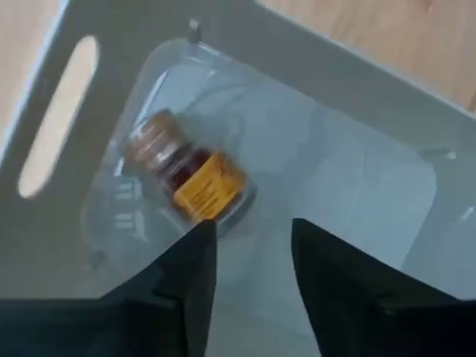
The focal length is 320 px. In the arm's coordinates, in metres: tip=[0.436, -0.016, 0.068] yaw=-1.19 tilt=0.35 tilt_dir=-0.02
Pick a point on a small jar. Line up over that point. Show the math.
Small jar: pixel (208, 187)
Going straight down, the gripper lands at: (231, 220)
Gap right in the picture: about -0.011 m
Gap up in the picture: about 0.015 m
Picture right, in the arm's axes = (cos(yaw), sin(yaw)) = (cos(-1.19), sin(-1.19)) = (0.372, -0.928)
Picture up, in the arm's axes = (-sin(yaw), cos(yaw)) = (0.928, 0.372)
Move = gap right * picture right + gap up * picture up = -0.011 * (0.372, -0.928) + 0.015 * (0.928, 0.372) = (0.010, 0.016) m
New position = tip + move = (0.436, -0.016) + (0.010, 0.016) = (0.446, 0.000) m
Distance to move = sqrt(0.010^2 + 0.016^2) = 0.019 m
Lined up before the move (within 0.02 m)? 0.019 < 0.02, so yes
